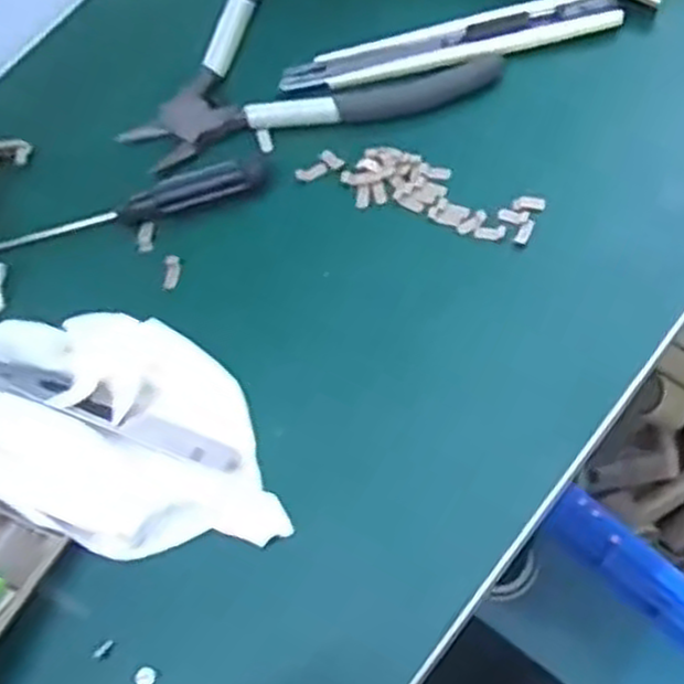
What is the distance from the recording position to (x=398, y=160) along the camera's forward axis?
344 mm

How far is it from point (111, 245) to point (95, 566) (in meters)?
0.122

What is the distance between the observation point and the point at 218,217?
1.157 ft

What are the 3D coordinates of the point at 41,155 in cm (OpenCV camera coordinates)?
(-12.3, -7.9, 38.9)

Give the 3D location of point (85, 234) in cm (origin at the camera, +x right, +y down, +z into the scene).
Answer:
(-9.6, -4.1, 35.4)

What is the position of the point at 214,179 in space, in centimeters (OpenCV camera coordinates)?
(-4.7, -6.4, 35.0)

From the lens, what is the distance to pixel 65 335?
33.2cm

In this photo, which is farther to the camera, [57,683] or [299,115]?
[299,115]

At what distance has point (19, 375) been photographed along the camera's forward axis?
0.335m

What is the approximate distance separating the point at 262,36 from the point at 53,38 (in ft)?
0.300

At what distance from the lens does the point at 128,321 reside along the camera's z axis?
12.82 inches

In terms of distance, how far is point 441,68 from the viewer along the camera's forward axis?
0.351 metres

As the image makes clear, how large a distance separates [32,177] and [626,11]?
0.259 metres

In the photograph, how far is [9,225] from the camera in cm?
38.1

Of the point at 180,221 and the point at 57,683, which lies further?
the point at 180,221

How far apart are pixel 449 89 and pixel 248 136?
84 mm

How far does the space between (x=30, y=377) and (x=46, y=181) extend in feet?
0.330

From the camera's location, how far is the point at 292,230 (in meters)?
0.347

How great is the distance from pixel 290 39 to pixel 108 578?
235 mm

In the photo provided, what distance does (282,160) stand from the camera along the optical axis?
1.171 ft
